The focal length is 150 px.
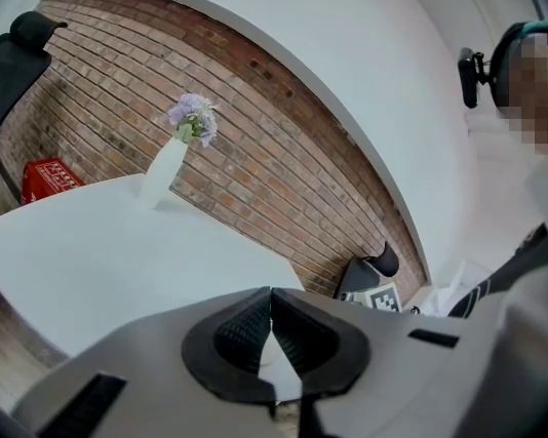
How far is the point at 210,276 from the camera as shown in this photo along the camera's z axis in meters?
0.364

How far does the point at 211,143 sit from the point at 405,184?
1.019 metres

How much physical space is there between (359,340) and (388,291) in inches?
8.84

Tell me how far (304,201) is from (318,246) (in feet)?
0.986

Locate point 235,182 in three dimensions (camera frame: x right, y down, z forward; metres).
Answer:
(-0.162, -0.155, 0.630)

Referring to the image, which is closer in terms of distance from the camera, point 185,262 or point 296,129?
point 185,262

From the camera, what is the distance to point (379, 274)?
1.077 metres

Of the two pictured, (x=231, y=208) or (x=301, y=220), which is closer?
(x=231, y=208)

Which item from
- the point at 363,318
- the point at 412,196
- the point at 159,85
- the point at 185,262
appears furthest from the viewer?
the point at 412,196

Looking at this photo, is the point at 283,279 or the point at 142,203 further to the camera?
the point at 283,279

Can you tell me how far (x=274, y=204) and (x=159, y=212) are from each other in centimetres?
46.9

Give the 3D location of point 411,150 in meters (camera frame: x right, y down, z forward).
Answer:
(0.760, -0.370, 0.647)

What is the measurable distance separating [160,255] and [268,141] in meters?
0.562

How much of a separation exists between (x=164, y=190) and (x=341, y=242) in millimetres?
933

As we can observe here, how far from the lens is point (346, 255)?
97.7 centimetres

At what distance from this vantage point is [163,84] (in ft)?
1.345

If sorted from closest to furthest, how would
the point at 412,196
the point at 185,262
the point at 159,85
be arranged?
1. the point at 185,262
2. the point at 159,85
3. the point at 412,196

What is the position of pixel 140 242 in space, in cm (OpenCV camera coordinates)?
(-29.2, 5.5, 27.6)

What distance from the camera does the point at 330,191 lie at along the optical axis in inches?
30.25

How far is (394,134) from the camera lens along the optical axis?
587mm

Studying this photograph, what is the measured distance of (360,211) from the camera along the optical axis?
875 mm

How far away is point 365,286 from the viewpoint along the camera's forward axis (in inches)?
37.59

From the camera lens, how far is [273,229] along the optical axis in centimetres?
76.1
